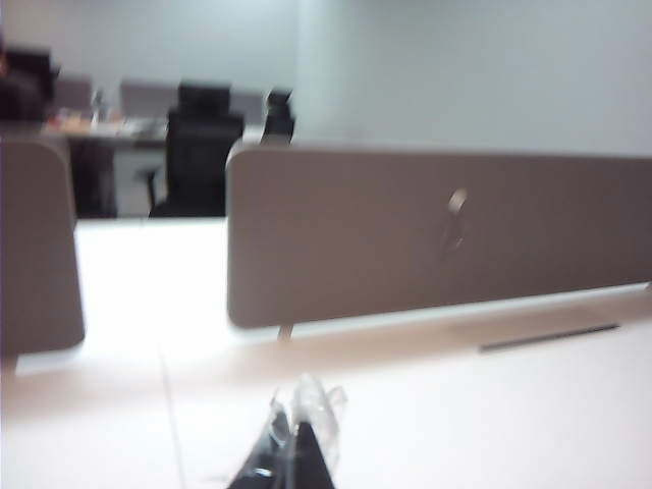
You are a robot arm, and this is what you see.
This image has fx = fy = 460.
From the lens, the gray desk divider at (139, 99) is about 3739 mm away.
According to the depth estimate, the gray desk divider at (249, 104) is 4003 mm from the camera.
